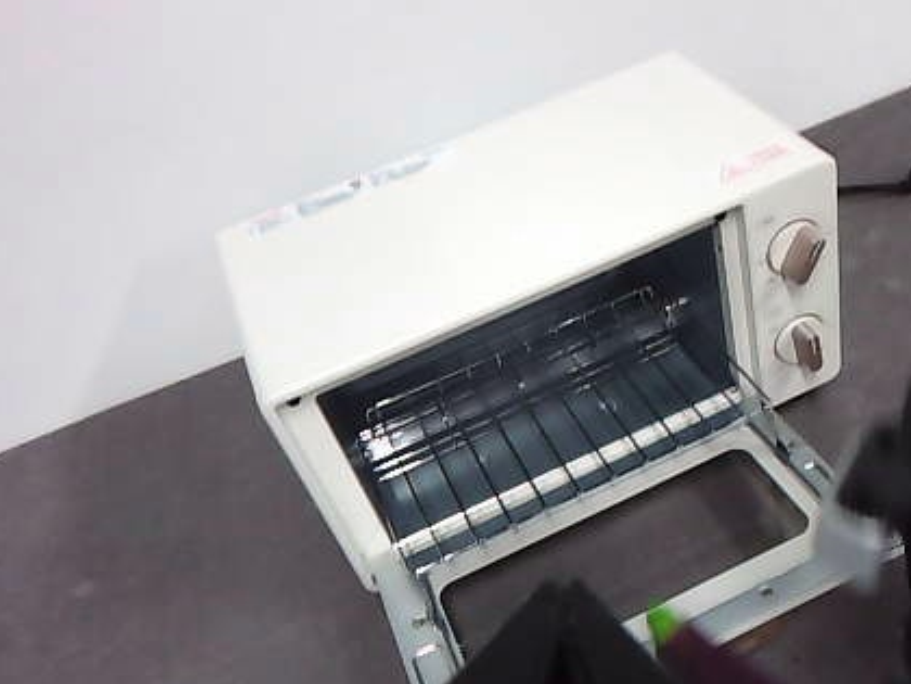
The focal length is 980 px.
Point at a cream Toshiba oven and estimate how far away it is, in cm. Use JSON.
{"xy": [532, 404], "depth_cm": 73.8}
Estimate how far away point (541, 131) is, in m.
0.682
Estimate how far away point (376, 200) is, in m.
0.665
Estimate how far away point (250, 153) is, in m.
0.825
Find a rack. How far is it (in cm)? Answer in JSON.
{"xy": [580, 398], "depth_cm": 73.2}
